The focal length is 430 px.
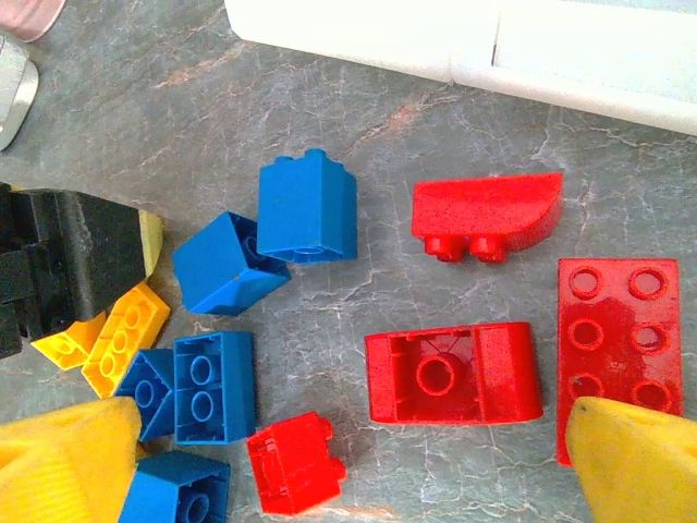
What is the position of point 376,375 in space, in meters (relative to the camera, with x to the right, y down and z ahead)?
(0.009, 0.044, 0.158)

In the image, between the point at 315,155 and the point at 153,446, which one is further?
the point at 153,446

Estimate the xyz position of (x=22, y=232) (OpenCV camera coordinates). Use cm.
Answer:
(-14.3, -1.1, 18.2)

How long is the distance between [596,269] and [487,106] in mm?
82

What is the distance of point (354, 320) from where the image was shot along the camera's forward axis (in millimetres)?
187

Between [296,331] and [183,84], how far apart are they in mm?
180

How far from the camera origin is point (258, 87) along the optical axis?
238 mm

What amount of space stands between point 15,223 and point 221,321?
0.099 meters

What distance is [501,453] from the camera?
15.2cm

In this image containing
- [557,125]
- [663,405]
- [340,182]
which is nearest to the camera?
[663,405]

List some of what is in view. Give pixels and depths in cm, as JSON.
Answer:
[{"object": "flat red plate", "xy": [619, 327], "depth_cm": 12.6}]

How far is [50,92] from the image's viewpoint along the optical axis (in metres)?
0.347

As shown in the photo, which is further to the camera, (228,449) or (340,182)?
(228,449)

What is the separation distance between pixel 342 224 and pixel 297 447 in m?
0.089

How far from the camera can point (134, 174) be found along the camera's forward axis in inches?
10.89

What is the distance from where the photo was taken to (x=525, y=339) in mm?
144

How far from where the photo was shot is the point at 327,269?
19.8 centimetres

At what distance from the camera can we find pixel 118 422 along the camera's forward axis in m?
0.085
